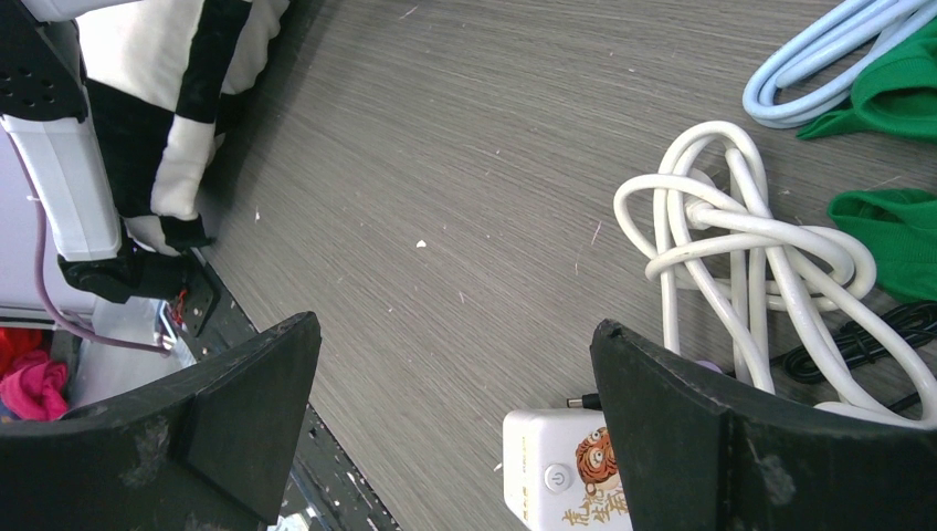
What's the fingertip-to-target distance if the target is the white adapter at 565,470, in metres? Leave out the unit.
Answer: 0.121
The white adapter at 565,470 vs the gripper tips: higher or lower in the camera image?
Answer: Lower.
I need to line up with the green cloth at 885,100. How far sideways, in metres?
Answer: 0.184 to the right
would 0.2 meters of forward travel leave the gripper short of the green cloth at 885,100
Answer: No.
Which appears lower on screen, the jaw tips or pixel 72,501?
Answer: Pixel 72,501.
